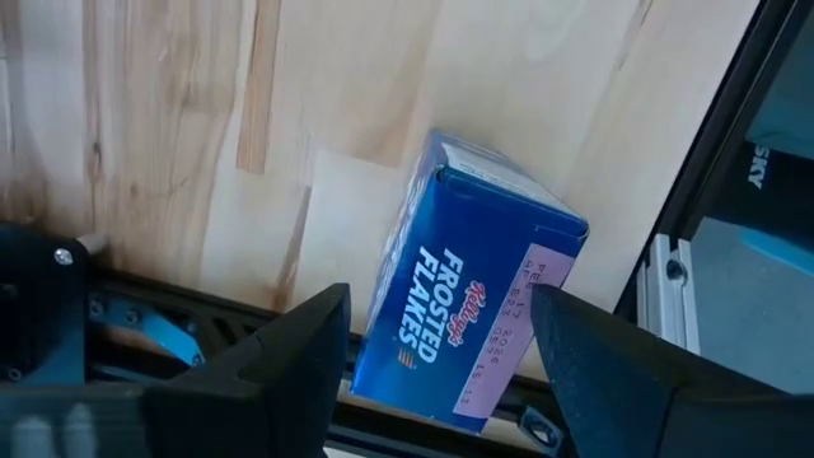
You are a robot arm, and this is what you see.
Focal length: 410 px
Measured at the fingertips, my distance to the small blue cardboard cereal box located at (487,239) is 2cm.
